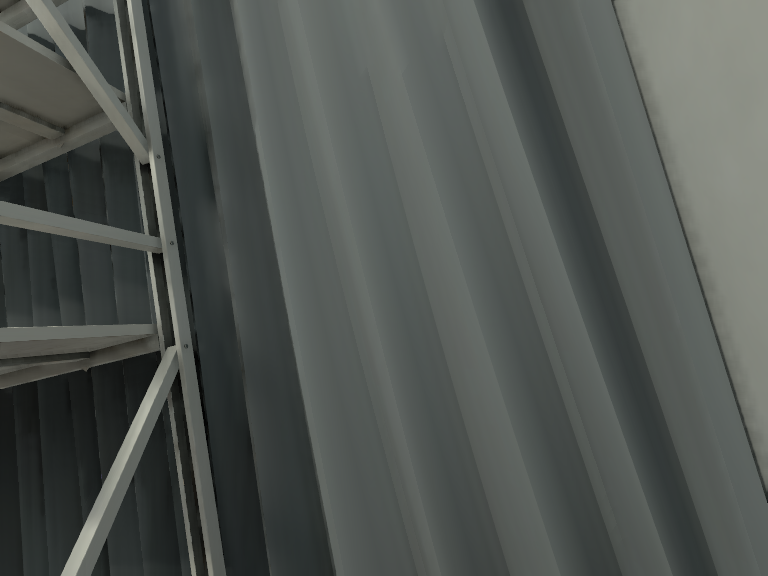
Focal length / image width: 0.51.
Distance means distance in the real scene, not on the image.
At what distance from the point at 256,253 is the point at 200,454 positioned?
39.2cm

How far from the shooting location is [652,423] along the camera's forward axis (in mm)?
623

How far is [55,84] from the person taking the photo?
748mm

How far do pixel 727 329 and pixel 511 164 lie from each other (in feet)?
1.269

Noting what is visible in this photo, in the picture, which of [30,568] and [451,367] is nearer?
[451,367]

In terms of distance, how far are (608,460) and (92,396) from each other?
3.469 ft

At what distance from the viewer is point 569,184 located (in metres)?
0.695

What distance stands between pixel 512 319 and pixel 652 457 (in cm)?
27.5

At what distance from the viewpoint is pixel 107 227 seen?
2.209 feet

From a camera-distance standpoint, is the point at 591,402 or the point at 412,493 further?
the point at 412,493

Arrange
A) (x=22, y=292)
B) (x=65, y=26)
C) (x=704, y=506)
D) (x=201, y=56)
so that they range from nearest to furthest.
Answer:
(x=704, y=506), (x=65, y=26), (x=201, y=56), (x=22, y=292)

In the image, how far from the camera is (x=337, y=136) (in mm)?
748

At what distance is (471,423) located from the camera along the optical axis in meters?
0.695

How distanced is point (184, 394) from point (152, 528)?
32.1 cm

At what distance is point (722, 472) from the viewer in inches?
22.30

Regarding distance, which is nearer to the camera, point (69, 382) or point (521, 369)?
point (521, 369)

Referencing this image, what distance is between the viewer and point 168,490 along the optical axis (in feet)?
2.801

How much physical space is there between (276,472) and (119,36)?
946 mm

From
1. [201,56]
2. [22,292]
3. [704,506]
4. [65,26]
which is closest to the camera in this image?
[704,506]

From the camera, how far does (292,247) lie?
0.760 m

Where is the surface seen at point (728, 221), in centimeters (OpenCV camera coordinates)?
(42.1, -8.1, 49.3)

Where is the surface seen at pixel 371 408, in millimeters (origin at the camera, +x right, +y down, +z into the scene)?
(-23, 223, 747)

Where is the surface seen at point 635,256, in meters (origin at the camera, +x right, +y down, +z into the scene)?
(0.402, -0.050, 0.644)
